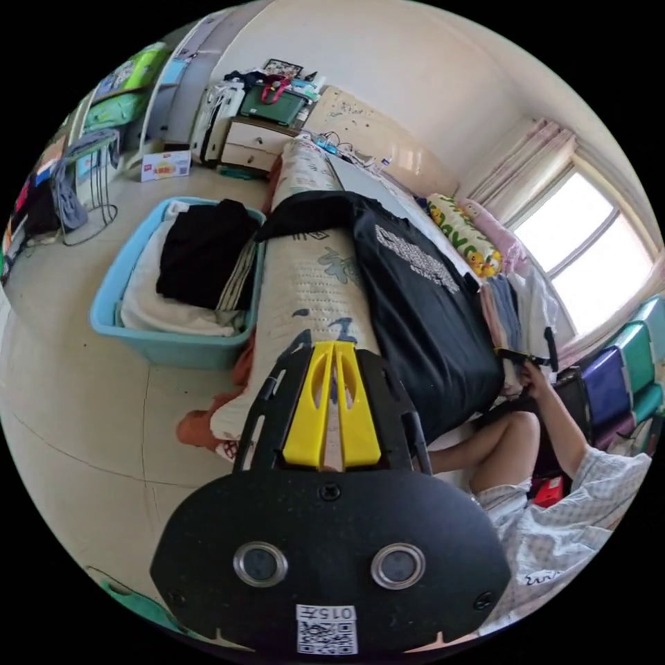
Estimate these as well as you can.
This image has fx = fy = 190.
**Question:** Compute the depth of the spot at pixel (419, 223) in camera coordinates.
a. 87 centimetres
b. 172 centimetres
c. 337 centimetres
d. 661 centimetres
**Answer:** a.

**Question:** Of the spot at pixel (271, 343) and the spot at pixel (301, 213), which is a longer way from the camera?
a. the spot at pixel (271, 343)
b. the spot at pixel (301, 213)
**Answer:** b.

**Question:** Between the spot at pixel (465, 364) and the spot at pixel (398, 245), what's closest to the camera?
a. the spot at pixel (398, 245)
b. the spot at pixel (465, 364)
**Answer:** b.

